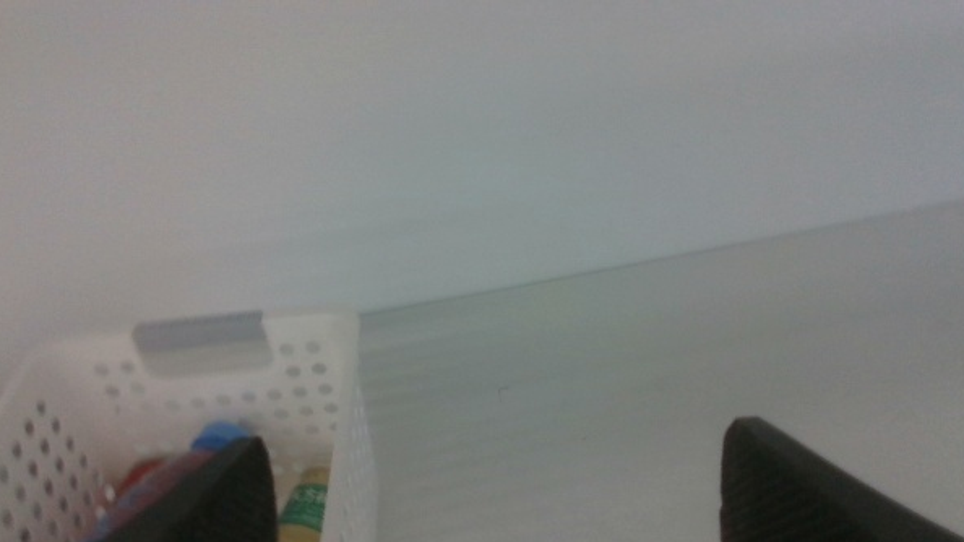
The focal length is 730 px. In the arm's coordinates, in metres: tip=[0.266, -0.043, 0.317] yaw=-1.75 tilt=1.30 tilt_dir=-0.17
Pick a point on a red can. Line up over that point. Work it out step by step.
Red can: at (143, 481)
Going straight down, the gripper lands: below the image
Gap right in the image ≈ -0.200 m
Gap up in the image ≈ 0.185 m
Image right, in the arm's axes = (cos(yaw), sin(yaw)) = (cos(-1.75), sin(-1.75)) = (-0.178, -0.984)
Image up, in the arm's axes = (-sin(yaw), cos(yaw)) = (0.984, -0.178)
Move = gap right × image right + gap up × image up = -0.200 × (-0.178, -0.984) + 0.185 × (0.984, -0.178) = (0.218, 0.164) m
New position = tip + move = (0.266, -0.043) + (0.218, 0.164) = (0.484, 0.121) m
Distance to move = √(0.218² + 0.164²) = 0.273 m
Lined up already (within 0.02 m)? 0.273 ≥ 0.02, so no
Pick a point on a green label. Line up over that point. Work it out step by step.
Green label: at (304, 515)
Going straight down, the gripper lands: below the image
Gap right in the image ≈ -0.118 m
Gap up in the image ≈ 0.179 m
Image right, in the arm's axes = (cos(yaw), sin(yaw)) = (cos(-1.75), sin(-1.75)) = (-0.178, -0.984)
Image up, in the arm's axes = (-sin(yaw), cos(yaw)) = (0.984, -0.178)
Move = gap right × image right + gap up × image up = -0.118 × (-0.178, -0.984) + 0.179 × (0.984, -0.178) = (0.197, 0.084) m
New position = tip + move = (0.266, -0.043) + (0.197, 0.084) = (0.463, 0.041) m
Distance to move = √(0.197² + 0.084²) = 0.214 m
Lined up already (within 0.02 m)? 0.214 ≥ 0.02, so no
